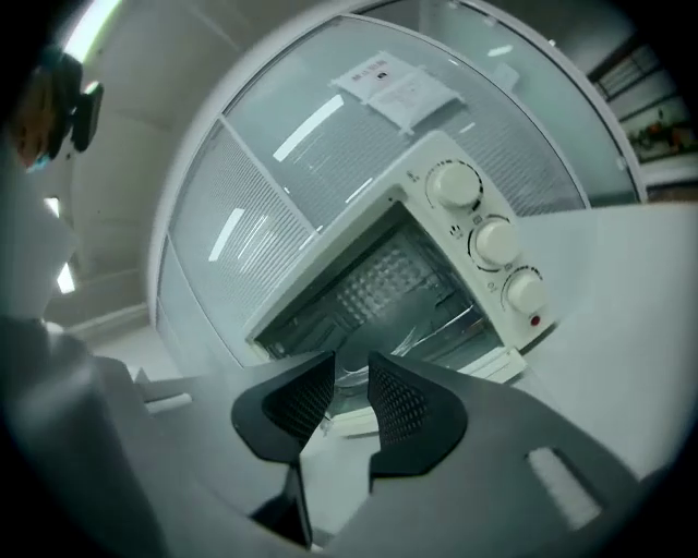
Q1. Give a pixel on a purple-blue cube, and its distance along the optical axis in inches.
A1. not found

Q2. Where in the image do you see any oven knobs, and how far from the camera (in inches)?
A2. (493, 241), 4 in

